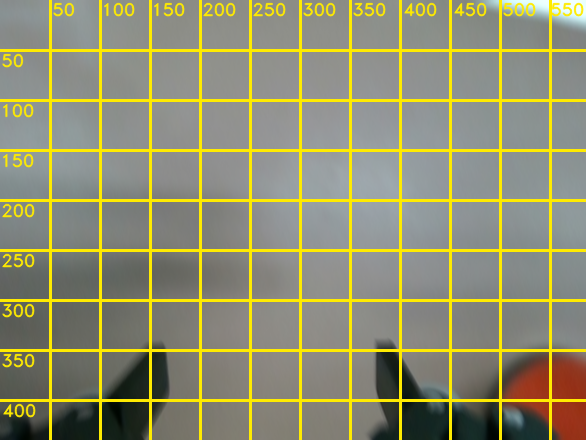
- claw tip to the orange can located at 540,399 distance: 402 millimetres.
